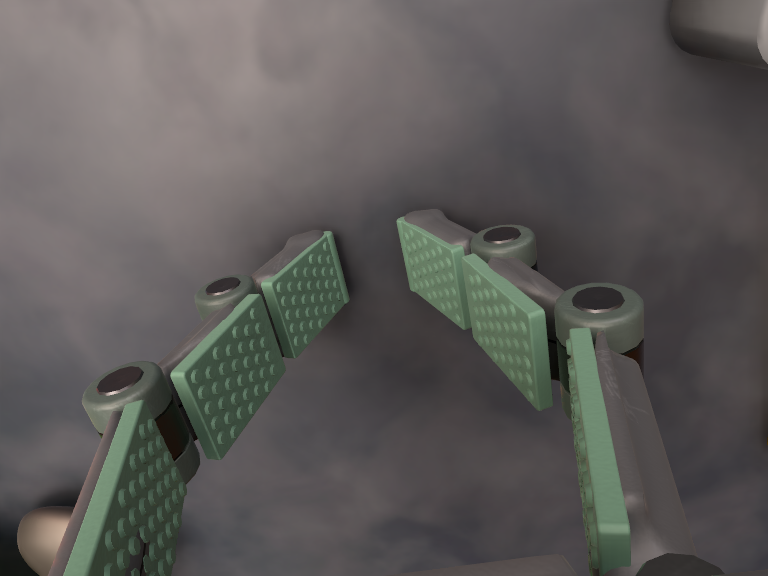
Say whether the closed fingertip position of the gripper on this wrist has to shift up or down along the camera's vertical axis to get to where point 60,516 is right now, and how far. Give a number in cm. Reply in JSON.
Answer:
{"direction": "down", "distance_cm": 8.8}

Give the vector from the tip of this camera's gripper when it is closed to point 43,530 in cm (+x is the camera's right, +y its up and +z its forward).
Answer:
(-12.1, -9.3, 4.2)

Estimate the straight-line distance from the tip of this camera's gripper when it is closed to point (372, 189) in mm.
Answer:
26

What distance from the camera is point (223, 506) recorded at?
233 millimetres

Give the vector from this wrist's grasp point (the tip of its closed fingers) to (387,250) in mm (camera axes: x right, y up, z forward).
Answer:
(5, 8, 12)

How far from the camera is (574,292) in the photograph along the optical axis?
11.3cm

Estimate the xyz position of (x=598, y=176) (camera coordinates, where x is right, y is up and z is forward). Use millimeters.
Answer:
(63, 33, 171)

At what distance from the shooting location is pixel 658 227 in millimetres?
178

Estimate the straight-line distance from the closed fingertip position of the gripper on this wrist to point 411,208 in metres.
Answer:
0.024

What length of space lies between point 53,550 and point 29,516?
0.017 metres

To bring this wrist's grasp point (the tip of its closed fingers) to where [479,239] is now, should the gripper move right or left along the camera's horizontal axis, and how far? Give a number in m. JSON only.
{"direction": "right", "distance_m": 0.028}

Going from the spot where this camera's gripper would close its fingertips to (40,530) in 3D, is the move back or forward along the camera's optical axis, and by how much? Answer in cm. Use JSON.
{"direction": "forward", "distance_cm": 4.3}

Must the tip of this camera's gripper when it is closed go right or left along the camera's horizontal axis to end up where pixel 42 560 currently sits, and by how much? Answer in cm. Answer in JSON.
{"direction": "left", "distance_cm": 12.2}

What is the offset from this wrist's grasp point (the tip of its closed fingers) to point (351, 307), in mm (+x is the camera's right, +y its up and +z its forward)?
(-7, -10, 21)

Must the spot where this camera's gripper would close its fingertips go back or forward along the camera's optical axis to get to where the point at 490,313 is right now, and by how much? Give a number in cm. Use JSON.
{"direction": "back", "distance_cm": 3.9}

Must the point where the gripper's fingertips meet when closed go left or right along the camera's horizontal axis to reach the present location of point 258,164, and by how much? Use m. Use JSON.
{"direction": "left", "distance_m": 0.033}

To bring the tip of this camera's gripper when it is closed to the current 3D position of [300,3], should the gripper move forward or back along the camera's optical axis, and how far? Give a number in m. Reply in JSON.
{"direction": "back", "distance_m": 0.020}

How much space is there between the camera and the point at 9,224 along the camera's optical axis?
0.179 meters

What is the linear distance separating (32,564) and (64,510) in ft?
0.086
